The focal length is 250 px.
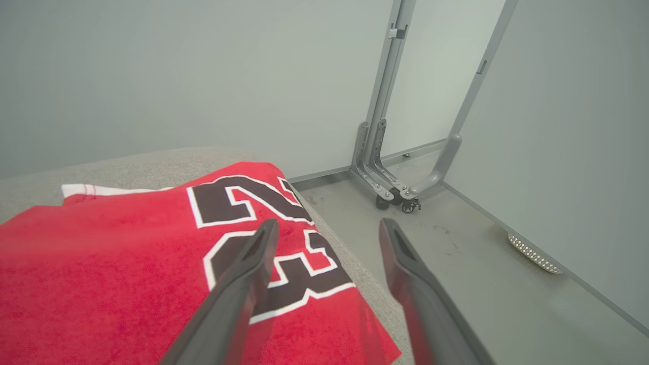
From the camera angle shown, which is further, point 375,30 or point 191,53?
point 375,30

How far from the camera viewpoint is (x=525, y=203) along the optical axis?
0.659m

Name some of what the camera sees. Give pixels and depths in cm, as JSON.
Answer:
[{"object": "floor", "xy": [456, 264], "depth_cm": 70.4}]

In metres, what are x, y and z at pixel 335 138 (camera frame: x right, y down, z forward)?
(0.041, -0.209, 0.812)

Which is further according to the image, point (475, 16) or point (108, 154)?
point (475, 16)

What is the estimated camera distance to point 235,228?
0.437 ft

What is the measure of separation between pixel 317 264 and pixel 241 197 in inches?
2.24

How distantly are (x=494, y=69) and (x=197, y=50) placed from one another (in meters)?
0.718

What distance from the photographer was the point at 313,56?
24.18 inches

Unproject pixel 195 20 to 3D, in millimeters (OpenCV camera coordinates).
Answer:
(-238, -341, 458)

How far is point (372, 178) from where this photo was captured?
0.875m

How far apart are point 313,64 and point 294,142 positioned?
21.2 cm

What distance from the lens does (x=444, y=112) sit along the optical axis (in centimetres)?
105.8

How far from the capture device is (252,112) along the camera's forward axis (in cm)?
61.9

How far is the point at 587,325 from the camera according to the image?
598 mm

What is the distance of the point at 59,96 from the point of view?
0.417 meters

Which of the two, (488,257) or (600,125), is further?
(488,257)

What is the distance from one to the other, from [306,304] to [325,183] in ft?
2.663
